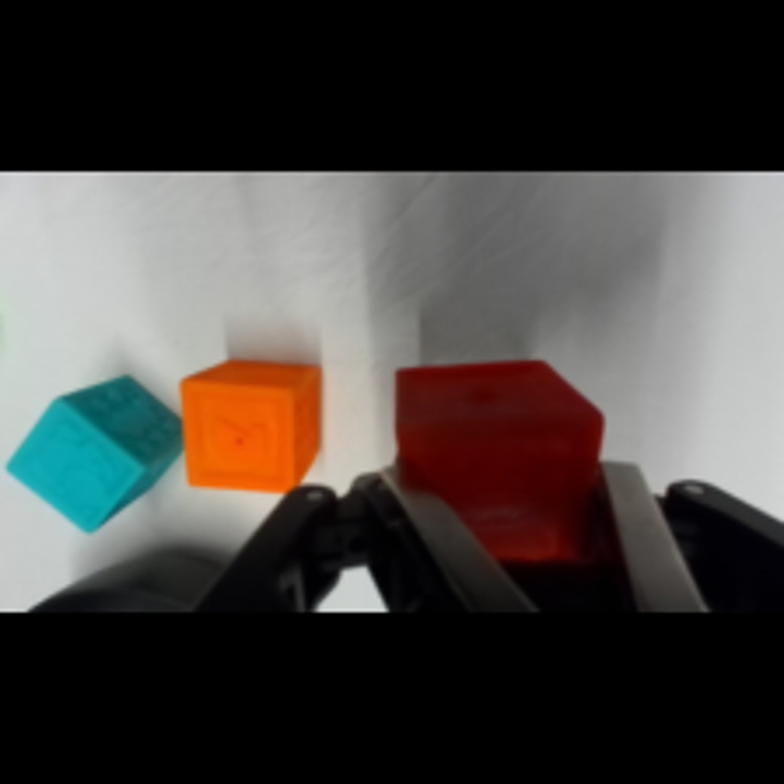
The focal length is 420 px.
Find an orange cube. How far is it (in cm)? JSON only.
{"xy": [250, 425], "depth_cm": 20.2}
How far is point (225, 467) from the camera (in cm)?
20.8
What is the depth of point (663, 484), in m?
0.240
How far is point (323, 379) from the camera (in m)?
0.242
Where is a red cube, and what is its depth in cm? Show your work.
Pixel: (509, 446)
Edges: (400, 462), (596, 462)
Size in the image = 596 - 400 = 196 px
Actual size ≈ 5.1 cm
Depth = focal length × actual size / size in the image = 420 × 5.1 / 196 = 10.9 cm
